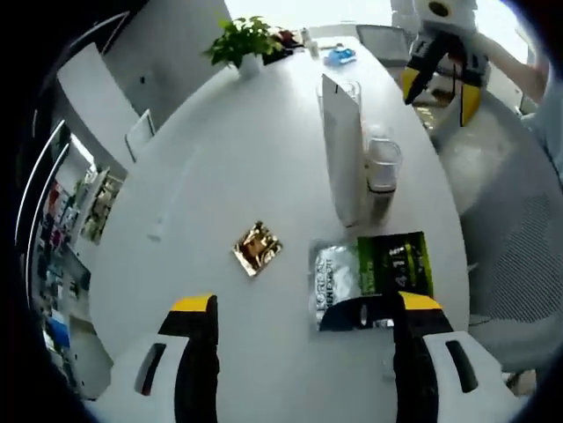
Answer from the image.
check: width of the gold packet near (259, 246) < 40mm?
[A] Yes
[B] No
B
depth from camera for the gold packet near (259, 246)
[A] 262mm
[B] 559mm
A
